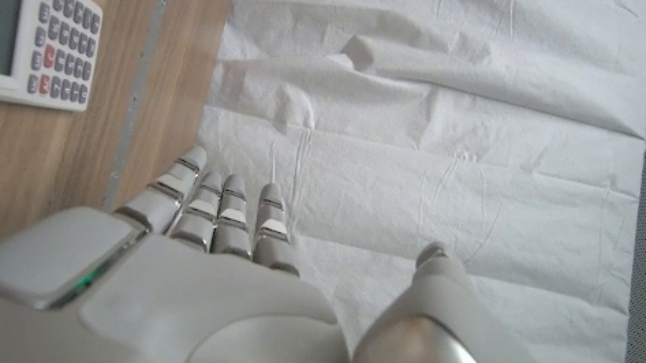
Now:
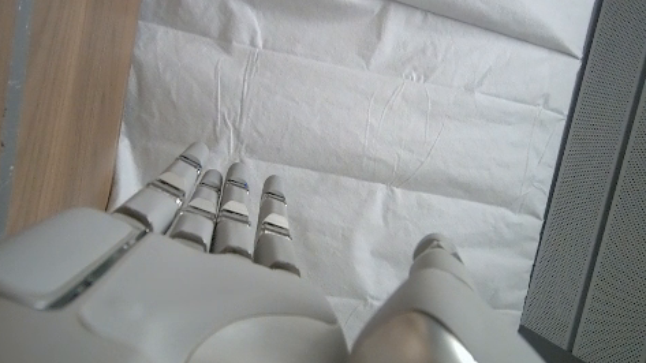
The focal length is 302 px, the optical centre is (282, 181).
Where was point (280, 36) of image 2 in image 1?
[332, 117]
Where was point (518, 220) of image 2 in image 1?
[598, 314]
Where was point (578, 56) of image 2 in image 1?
[642, 137]
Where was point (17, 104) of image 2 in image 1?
[112, 192]
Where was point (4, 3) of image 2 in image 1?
[120, 108]
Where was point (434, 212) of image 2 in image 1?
[499, 299]
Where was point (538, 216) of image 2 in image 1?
[622, 310]
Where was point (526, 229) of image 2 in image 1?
[609, 325]
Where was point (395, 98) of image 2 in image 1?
[448, 177]
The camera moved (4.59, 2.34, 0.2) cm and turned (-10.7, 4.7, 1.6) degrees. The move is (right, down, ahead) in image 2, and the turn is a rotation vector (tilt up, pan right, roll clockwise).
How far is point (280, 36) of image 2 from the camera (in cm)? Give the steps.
In image 1: (332, 117)
Lens distortion: small, but non-square pixels can throw off triangulation
Depth by eye ~ 52.3 cm
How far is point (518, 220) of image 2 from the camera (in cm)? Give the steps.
In image 1: (598, 314)
Lens distortion: small, but non-square pixels can throw off triangulation
Depth by eye ~ 64.8 cm
